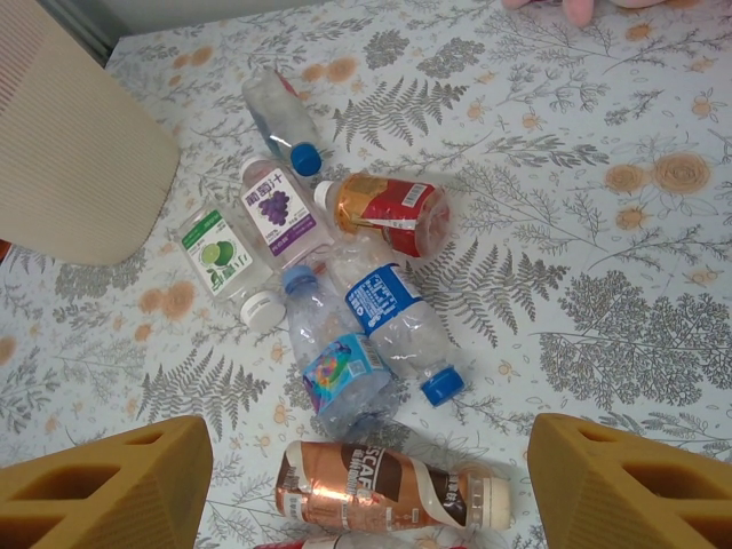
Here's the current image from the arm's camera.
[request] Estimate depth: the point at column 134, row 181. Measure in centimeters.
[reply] 53
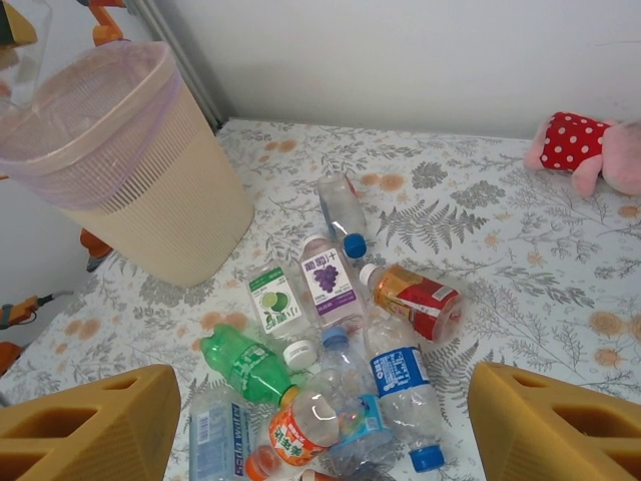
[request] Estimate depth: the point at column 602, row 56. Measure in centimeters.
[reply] 52
